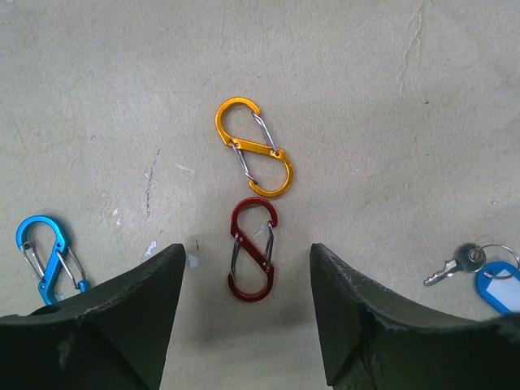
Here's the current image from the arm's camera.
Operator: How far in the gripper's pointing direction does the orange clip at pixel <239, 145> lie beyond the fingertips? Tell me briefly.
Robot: Something like 1.5 inches.
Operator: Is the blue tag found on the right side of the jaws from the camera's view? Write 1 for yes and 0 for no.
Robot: 1
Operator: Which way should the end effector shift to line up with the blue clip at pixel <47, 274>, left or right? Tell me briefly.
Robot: Pretty sure it's left.
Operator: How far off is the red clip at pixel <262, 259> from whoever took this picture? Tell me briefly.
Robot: About 6.1 inches from the camera.
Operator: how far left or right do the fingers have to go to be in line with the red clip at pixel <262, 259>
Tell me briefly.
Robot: Should be 0.3 inches right.
